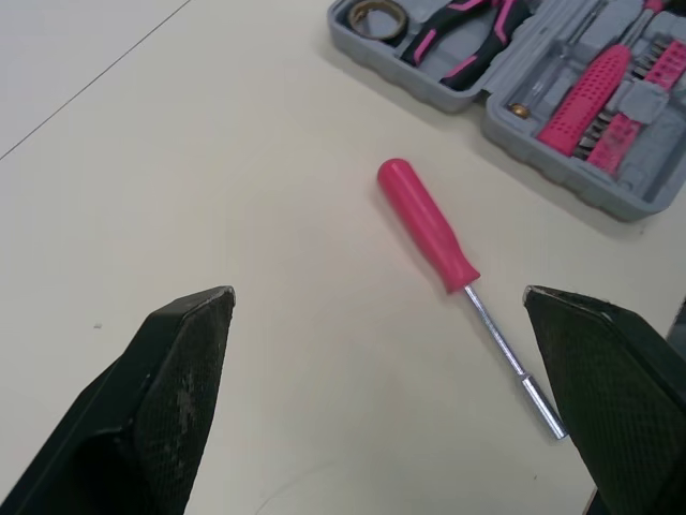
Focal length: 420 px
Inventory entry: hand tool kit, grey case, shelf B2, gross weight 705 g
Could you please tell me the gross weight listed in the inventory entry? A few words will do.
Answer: 705 g
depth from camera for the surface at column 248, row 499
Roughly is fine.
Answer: 0.20 m
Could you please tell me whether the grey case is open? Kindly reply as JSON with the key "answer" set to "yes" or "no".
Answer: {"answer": "yes"}
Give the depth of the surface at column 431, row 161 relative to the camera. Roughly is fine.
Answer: 0.27 m
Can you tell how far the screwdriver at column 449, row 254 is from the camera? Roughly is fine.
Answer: 0.23 m
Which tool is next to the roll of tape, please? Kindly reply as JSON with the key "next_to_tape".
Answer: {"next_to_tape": "pliers with black and pink handles"}
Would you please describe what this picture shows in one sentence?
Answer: A hand tool with a red handle and a metal shaft lies on a pale tabletop between two dark gripper fingers, with an open grey tool case holding pliers, tape and other pink-handled tools at the top right.
